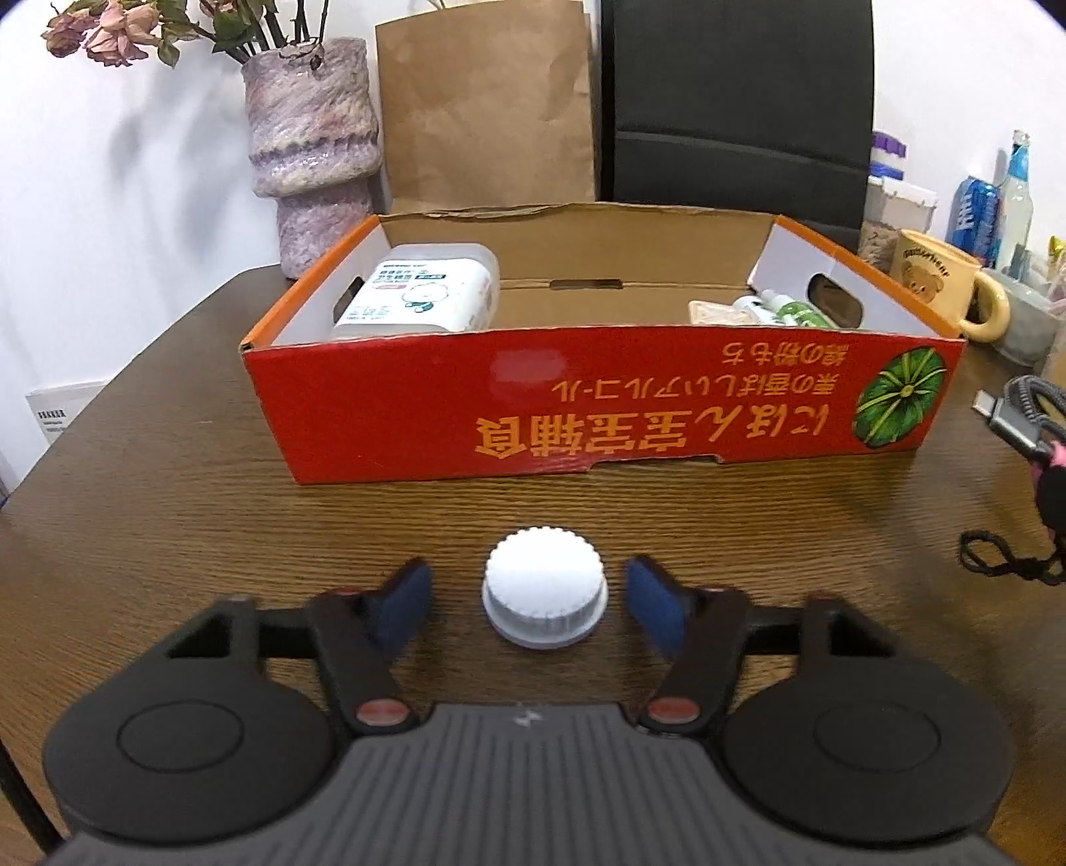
Prompt: Moving the white wipes pack and the white ribbed bottle cap located at column 545, row 603 only sideways so that one eclipses the other as seen from the camera, which does the eclipsing, the white ribbed bottle cap located at column 545, row 603 or the white wipes pack?
Response: The white ribbed bottle cap.

Prompt: Suppose we store range-from-camera for the white wipes pack and the white ribbed bottle cap located at column 545, row 603. Which gets the maximum of the two ranges, the white wipes pack or the white ribbed bottle cap located at column 545, row 603?
Response: The white wipes pack.

